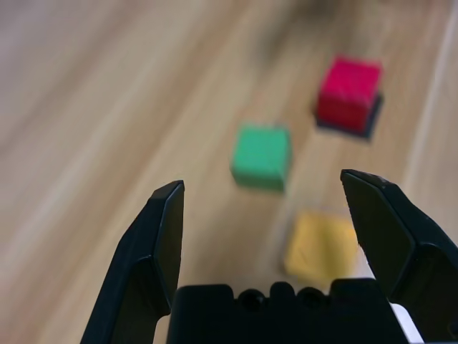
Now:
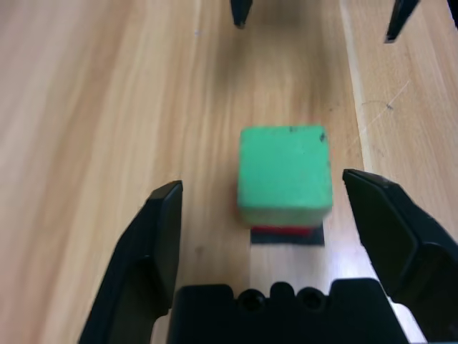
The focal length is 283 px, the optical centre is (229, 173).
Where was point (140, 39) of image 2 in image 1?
out of view
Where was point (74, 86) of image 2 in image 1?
[216, 11]
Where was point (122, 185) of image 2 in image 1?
[229, 78]
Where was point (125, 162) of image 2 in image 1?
[236, 65]
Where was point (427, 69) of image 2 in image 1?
out of view
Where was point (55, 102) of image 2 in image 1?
[200, 20]
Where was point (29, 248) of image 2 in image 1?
[159, 102]
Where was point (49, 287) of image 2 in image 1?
[164, 126]
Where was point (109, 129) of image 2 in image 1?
[231, 42]
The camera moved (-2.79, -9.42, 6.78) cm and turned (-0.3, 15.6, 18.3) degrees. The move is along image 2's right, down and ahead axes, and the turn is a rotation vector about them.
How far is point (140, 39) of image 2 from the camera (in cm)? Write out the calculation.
Same point in image 1: out of view, so can't triangulate
Estimated depth ≈ 27.2 cm
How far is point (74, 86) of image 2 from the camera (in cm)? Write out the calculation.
Same point in image 1: (216, 11)
Lens distortion: small
With the camera's turn undone = (216, 11) rotated by (0.3, -15.6, -18.3) degrees = (81, 22)
Parallax in y = 22 − 86 = -64 px
Pixels from centre = 22 − 173 = -151 px
Depth = (focal length × move down − pixels from centre × move ahead) / parallax = (283 × (-9.42) − (-151) × 6.78) / (-64) = (-2665.86 − (-1023.78)) / (-64) = -1642.08 / (-64) = 25.7 cm
